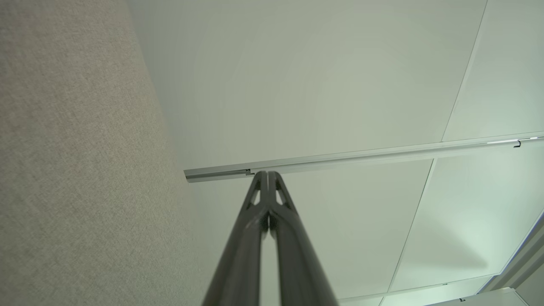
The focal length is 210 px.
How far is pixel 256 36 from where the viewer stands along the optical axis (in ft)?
1.80

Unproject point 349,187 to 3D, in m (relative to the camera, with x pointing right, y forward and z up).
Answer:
(0.319, 0.832, -0.160)

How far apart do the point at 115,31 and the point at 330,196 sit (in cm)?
81.1

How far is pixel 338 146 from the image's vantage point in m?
0.73

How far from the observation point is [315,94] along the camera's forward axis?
0.64 m

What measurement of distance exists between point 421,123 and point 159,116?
803 millimetres

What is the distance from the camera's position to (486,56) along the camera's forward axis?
0.62 meters

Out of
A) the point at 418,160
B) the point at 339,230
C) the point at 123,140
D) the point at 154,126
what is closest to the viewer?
the point at 123,140

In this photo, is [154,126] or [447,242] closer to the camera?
[154,126]

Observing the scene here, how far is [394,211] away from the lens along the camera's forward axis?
36.19 inches

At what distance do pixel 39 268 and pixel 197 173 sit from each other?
0.61 metres

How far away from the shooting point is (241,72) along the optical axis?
0.59 meters

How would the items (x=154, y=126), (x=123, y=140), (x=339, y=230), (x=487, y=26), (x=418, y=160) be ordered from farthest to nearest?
(x=339, y=230), (x=418, y=160), (x=487, y=26), (x=154, y=126), (x=123, y=140)

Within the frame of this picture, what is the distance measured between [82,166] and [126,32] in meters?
0.22

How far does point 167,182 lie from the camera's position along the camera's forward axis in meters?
0.35

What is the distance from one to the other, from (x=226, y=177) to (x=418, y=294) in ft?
5.16

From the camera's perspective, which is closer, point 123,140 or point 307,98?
point 123,140

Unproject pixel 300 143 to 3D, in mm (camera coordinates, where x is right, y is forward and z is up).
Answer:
(104, 717, 12)

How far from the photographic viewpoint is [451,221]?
100.2 cm

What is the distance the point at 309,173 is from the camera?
0.79 metres

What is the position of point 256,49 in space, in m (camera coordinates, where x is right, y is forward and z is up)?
(-0.035, 0.566, 0.262)

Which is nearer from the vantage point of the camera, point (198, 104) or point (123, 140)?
point (123, 140)

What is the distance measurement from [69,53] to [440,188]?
3.896ft
